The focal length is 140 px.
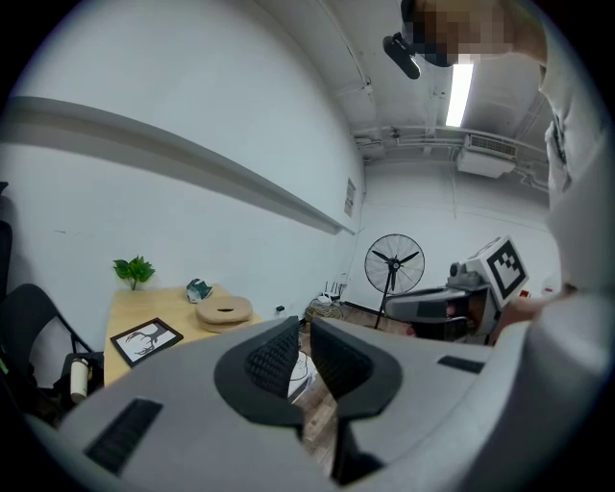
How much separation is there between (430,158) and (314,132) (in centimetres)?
257.7

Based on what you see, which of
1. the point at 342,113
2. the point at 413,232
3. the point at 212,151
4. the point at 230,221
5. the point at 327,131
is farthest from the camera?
the point at 413,232

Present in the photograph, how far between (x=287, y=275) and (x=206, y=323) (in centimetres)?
107.4

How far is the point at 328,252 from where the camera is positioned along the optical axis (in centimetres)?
220.4

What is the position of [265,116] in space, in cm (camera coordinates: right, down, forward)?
(-28.3, -87.9, 76.9)

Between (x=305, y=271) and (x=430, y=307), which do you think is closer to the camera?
(x=430, y=307)

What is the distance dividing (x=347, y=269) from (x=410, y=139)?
267.6 centimetres

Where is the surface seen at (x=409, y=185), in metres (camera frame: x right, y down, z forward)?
(2.016, -1.192, 2.395)

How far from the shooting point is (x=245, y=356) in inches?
2.59

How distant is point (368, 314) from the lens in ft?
8.095

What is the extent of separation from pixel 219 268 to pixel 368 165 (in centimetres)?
340.7

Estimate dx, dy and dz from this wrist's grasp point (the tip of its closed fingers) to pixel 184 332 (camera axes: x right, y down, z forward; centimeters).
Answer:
(-45.3, 26.0, 27.2)

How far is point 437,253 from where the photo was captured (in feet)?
6.757

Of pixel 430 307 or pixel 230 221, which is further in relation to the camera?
pixel 230 221

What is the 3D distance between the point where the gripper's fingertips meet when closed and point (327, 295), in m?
2.119

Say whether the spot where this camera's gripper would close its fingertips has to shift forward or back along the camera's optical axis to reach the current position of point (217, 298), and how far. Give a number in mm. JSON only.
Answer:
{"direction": "forward", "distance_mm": 453}

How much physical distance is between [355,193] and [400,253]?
1.327 m

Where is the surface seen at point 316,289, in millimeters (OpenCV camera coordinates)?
(136, 649, 2106)

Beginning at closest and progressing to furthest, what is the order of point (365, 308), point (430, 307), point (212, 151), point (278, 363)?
1. point (278, 363)
2. point (430, 307)
3. point (212, 151)
4. point (365, 308)

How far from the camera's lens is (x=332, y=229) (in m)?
2.231

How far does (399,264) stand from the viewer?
1.715 metres

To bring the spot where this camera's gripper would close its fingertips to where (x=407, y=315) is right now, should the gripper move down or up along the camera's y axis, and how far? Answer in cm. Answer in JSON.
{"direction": "down", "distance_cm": 2.9}

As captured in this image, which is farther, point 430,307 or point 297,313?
point 297,313

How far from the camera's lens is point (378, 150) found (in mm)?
2355

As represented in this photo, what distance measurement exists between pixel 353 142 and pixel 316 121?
4.125 ft

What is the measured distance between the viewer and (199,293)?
0.587 metres

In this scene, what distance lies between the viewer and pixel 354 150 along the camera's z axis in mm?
2226
